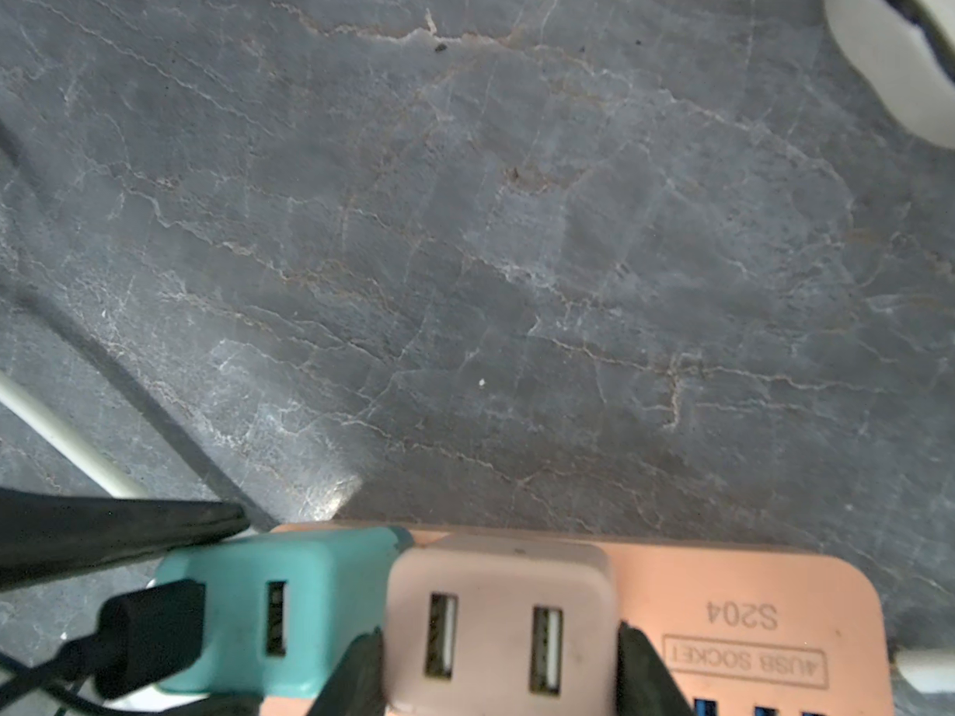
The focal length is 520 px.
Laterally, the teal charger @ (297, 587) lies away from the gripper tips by 3.8 cm left.
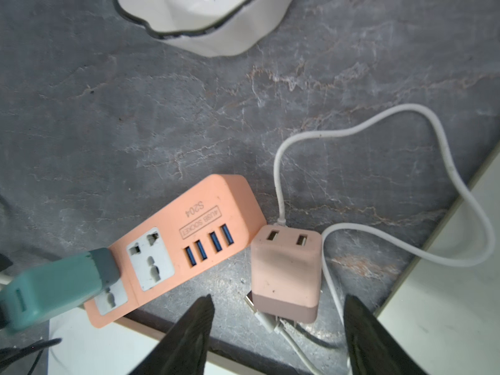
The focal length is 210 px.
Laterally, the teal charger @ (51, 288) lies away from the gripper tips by 13.4 cm left.
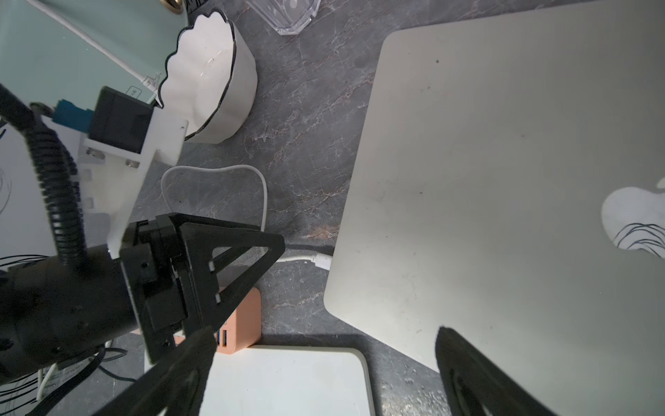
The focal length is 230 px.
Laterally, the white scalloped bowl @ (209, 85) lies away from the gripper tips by 15.7 cm left.
